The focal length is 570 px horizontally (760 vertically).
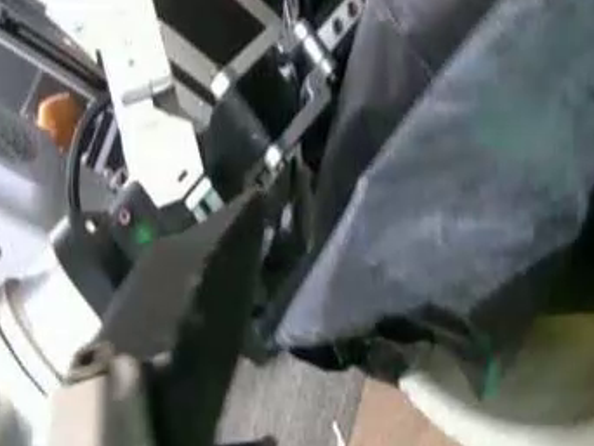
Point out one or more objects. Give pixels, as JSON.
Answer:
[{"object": "bin", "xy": [563, 436]}]

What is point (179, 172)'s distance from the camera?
25.4cm

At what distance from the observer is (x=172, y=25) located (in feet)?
3.79

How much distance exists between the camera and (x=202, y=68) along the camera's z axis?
1203 millimetres

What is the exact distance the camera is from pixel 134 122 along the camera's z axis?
0.26 metres
